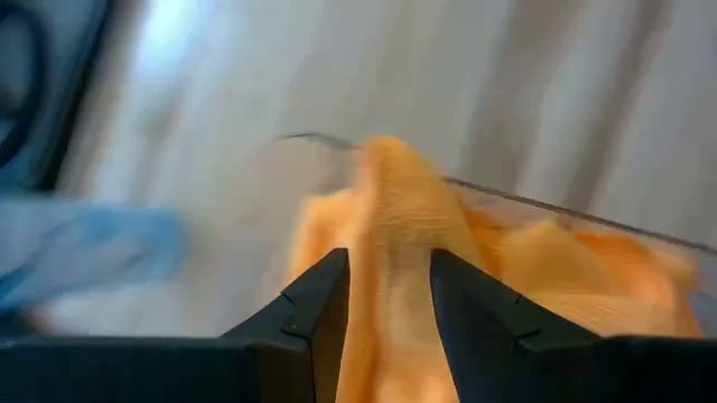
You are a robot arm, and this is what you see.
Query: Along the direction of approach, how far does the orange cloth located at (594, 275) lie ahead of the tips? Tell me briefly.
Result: It's 5.3 cm.
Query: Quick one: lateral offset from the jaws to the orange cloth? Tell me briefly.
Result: About 10.0 cm to the right, I think.
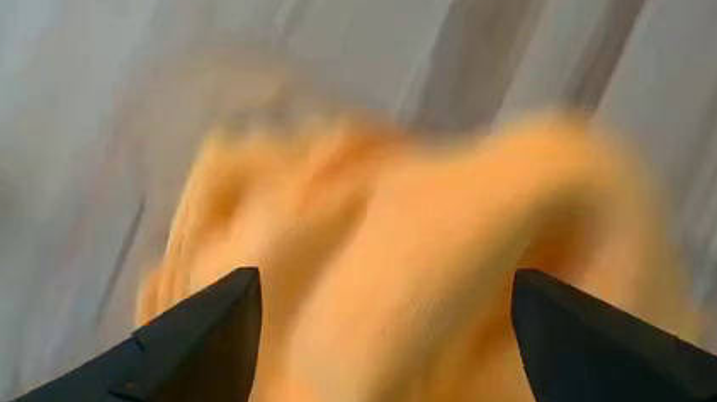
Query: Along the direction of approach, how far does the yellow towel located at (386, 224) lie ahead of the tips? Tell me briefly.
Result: It's 6.6 cm.
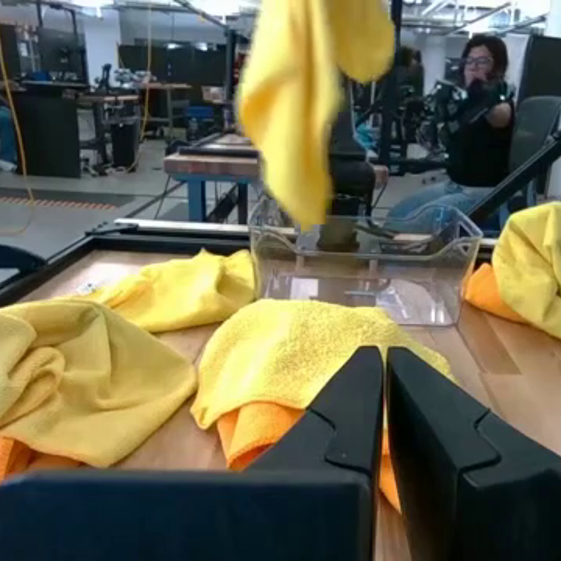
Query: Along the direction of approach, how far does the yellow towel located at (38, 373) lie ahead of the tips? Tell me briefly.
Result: It's 19.1 cm.
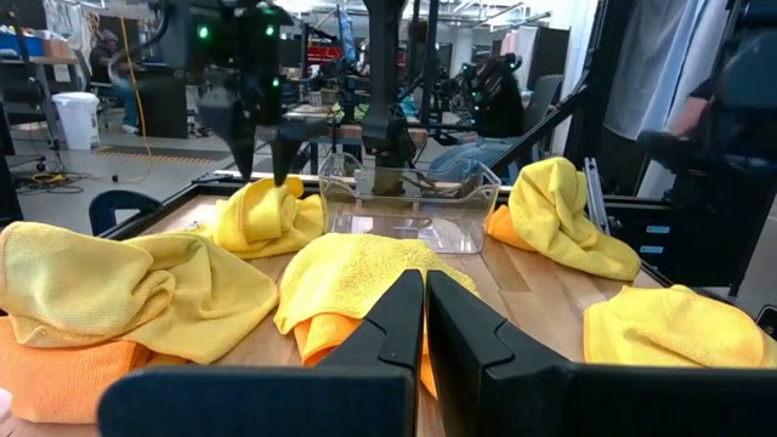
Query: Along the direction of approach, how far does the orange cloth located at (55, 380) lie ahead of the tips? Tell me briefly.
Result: It's 11.3 cm.
